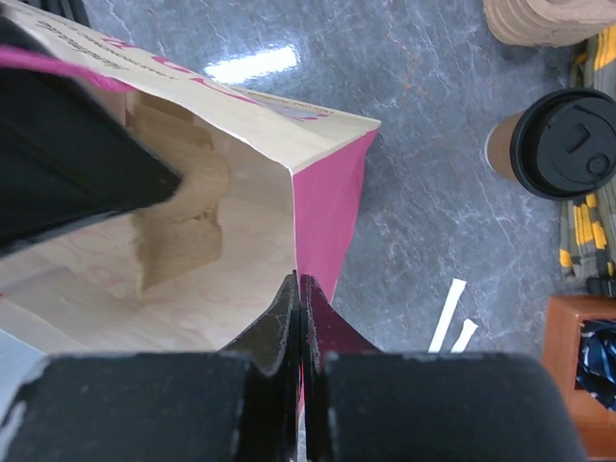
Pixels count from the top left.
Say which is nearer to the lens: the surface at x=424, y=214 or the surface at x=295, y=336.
the surface at x=295, y=336

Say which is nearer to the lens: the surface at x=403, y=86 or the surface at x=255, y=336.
the surface at x=255, y=336

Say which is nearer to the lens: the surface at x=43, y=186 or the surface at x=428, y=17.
the surface at x=43, y=186

